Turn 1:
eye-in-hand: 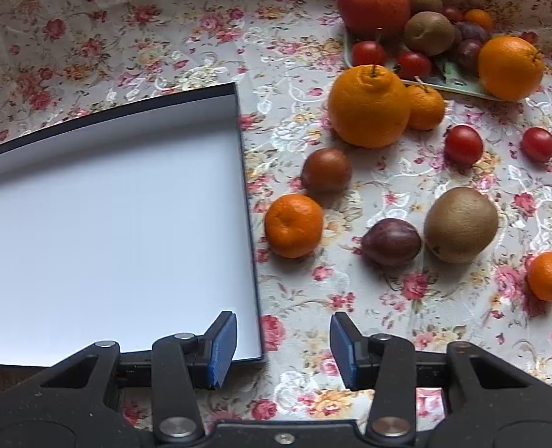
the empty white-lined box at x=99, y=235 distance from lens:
27.7 cm
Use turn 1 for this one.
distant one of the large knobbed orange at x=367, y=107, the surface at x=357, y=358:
the large knobbed orange at x=367, y=107
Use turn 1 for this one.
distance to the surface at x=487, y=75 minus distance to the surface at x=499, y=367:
20.9 cm
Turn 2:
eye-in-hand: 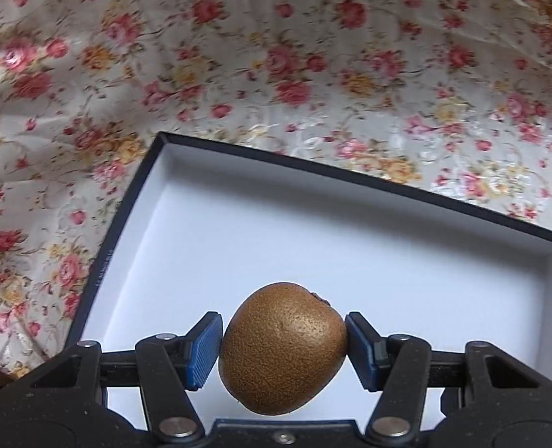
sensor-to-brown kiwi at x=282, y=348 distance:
12.2 cm
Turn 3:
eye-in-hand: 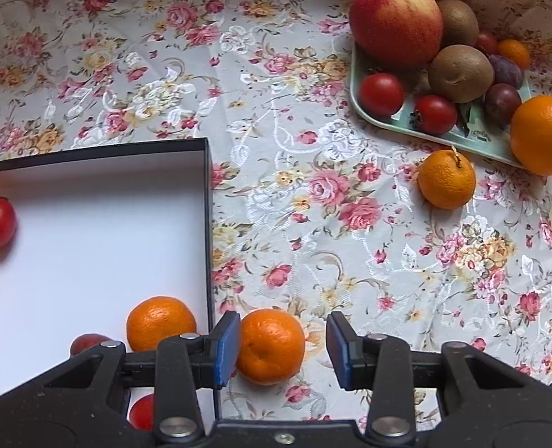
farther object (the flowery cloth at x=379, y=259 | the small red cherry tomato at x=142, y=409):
the flowery cloth
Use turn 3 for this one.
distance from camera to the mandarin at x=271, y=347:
18.5 cm
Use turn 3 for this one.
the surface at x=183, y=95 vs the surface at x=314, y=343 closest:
the surface at x=314, y=343
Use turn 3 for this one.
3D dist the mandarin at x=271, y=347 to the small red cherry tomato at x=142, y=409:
8.4 cm
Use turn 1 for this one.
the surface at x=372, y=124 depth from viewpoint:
25.7 cm
